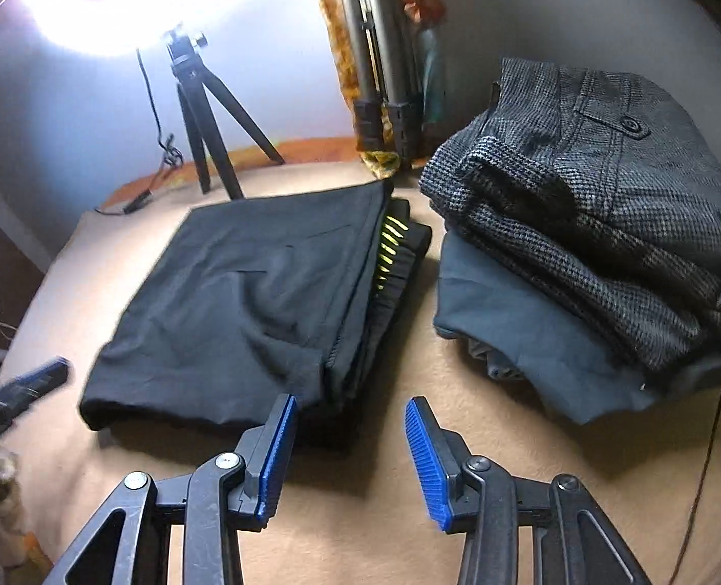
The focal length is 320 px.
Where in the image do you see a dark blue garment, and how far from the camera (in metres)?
(522,333), 0.139 metres

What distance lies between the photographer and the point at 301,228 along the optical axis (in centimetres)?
25.2

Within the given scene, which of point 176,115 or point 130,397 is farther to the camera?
point 176,115

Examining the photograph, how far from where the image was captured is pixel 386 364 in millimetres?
182

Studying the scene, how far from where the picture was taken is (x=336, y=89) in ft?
1.103

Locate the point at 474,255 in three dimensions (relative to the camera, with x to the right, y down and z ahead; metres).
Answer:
(0.061, -0.020, 0.162)

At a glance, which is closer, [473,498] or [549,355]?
[473,498]

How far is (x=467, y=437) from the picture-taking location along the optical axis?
14.7cm

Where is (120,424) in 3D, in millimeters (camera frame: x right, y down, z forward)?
(-185, 99, 177)

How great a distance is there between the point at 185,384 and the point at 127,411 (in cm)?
7.0

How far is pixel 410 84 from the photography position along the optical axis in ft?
0.767

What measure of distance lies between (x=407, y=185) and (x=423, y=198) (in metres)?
0.024

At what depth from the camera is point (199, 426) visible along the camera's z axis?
15.0 cm

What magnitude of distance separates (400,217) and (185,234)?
8.70 inches

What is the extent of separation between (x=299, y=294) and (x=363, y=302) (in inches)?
2.15

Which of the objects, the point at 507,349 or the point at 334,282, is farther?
the point at 334,282

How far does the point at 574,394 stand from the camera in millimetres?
114

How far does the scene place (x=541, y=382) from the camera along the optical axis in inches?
4.83
